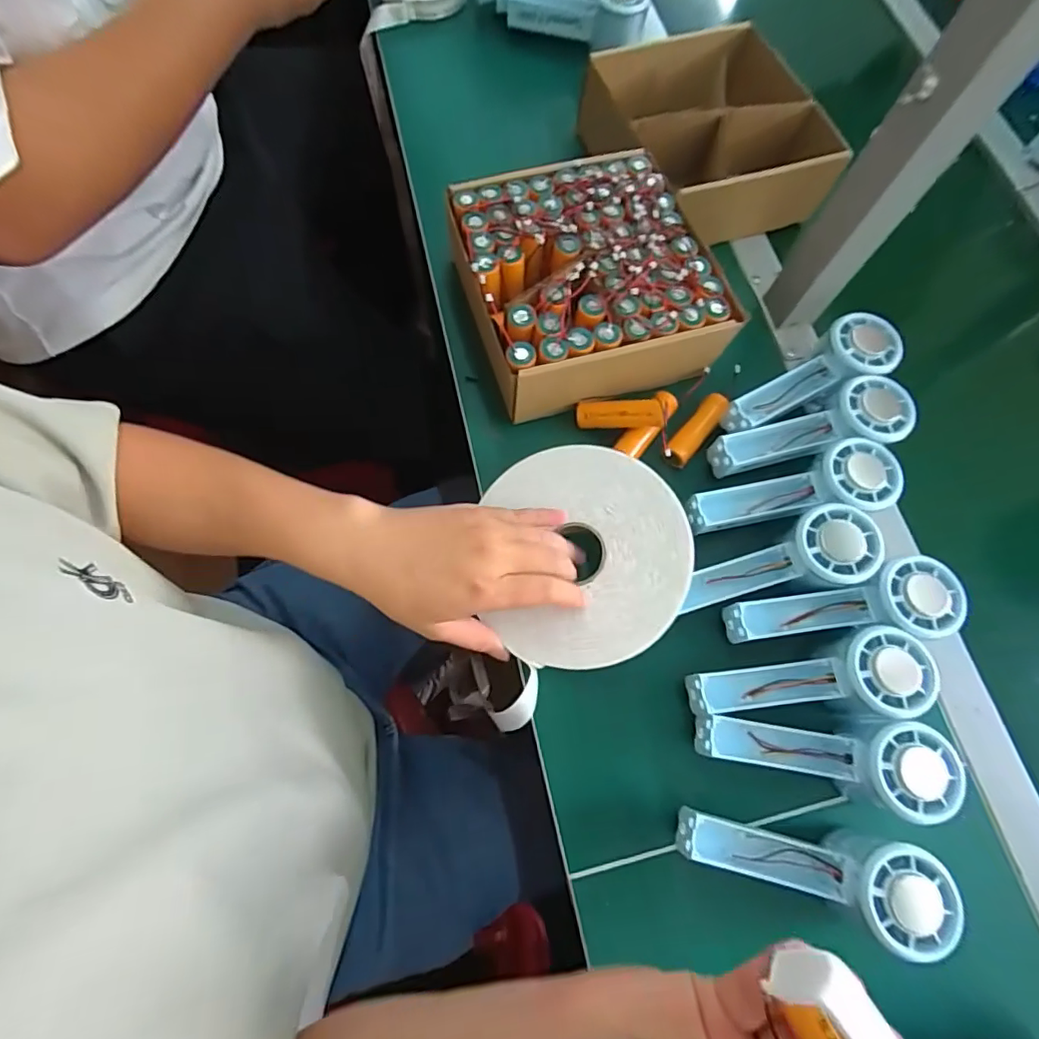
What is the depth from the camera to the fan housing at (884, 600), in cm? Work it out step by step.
Edges: (723, 609), (967, 603)
Physical span parallel to the image plane ≈ 17.7 cm
Span in pixels = sqrt((967 - 723)^2 + (609 - 603)^2) = 244 px
Focal length ≈ 530 px
Distance = focal length * physical span / span in pixels = 530 * 17.7 / 244 = 38.4 cm
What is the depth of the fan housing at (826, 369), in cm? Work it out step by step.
Edges: (721, 422), (903, 347)
Physical span parallel to the image plane ≈ 16.5 cm
Span in pixels = sqrt((903 - 721)^2 + (422 - 347)^2) = 197 px
Distance = focal length * physical span / span in pixels = 530 * 16.5 / 197 = 44.4 cm
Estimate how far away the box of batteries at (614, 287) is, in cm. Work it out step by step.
Edges: (468, 309), (708, 249)
Physical span parallel to the image plane ≈ 20.8 cm
Span in pixels = sqrt((708 - 468)^2 + (309 - 249)^2) = 247 px
Distance = focal length * physical span / span in pixels = 530 * 20.8 / 247 = 44.6 cm
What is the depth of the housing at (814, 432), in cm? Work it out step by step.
Edges: (708, 448), (916, 407)
Physical span parallel to the image plane ≈ 16.7 cm
Span in pixels = sqrt((916 - 708)^2 + (448 - 407)^2) = 212 px
Distance = focal length * physical span / span in pixels = 530 * 16.7 / 212 = 41.8 cm
